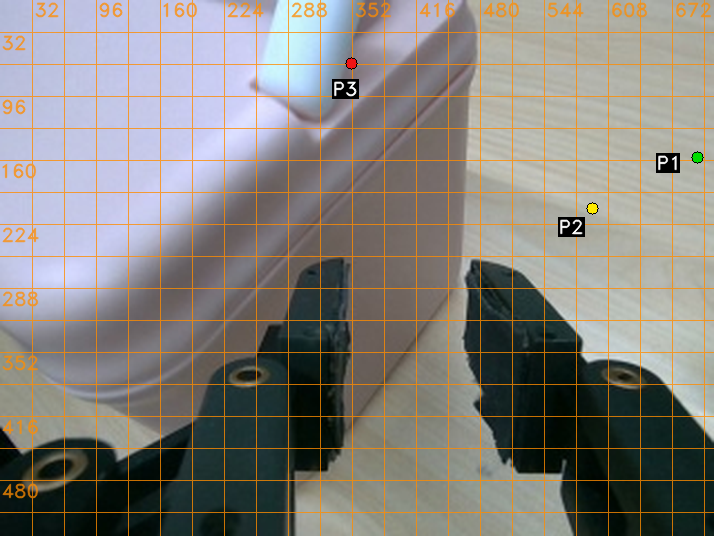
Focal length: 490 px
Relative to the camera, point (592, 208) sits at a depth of 10.5 inches.
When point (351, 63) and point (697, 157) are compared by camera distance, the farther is point (697, 157).
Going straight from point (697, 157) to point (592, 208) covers 2.9 inches.
